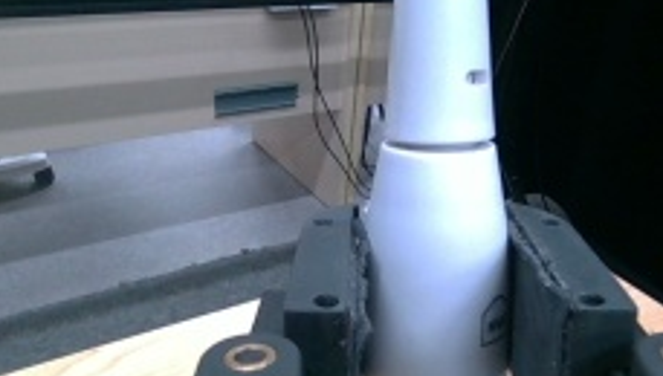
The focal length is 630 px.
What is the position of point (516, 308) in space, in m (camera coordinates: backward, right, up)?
(-0.094, 0.028, -0.018)

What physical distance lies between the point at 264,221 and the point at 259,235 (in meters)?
0.07

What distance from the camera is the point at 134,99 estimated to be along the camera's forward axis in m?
1.40

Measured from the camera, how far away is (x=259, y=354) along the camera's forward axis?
72mm

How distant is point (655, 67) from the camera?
88.3 cm

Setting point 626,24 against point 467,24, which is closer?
point 467,24

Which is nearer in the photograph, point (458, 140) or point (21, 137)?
point (458, 140)

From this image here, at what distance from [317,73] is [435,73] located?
154.6 cm

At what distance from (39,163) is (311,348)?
1.92m

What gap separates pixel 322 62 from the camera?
1.60 meters

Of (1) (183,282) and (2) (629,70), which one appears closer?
(2) (629,70)

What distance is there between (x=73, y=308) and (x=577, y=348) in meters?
1.48

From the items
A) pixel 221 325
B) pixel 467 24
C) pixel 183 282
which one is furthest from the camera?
pixel 183 282

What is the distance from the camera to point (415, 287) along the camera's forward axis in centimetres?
9.3

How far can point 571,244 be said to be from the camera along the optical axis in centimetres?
9.1

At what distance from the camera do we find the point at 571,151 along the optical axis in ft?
3.40

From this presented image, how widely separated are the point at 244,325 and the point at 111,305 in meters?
1.06

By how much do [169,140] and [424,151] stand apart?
2.18 meters

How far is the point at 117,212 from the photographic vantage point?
1.76 m

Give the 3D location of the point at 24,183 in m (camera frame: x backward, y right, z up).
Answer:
(-1.875, -0.889, 0.011)

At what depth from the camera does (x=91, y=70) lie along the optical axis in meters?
1.33

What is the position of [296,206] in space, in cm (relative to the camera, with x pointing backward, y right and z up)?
(-186.4, -10.0, -5.7)

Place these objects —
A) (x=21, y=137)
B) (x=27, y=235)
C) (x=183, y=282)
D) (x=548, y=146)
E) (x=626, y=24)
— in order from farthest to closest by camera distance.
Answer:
(x=27, y=235)
(x=183, y=282)
(x=21, y=137)
(x=548, y=146)
(x=626, y=24)
